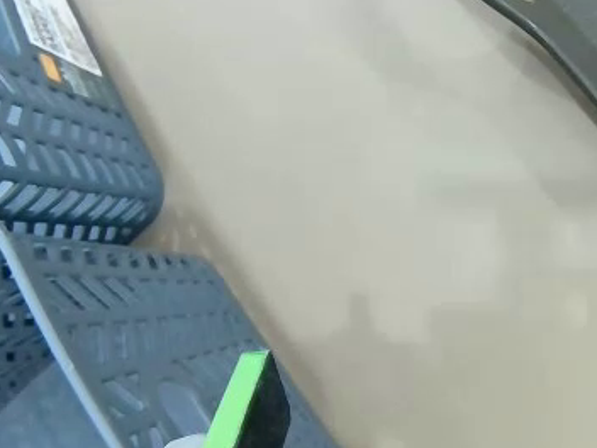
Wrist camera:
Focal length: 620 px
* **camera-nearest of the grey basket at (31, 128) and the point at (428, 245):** grey basket at (31, 128)
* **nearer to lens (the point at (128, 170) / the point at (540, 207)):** point at (540, 207)
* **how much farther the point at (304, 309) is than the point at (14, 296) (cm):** 4.3
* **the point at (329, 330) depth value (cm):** 26.1
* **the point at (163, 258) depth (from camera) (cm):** 24.7
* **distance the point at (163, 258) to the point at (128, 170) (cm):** 4.7
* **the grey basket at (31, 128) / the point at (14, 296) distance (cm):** 6.4
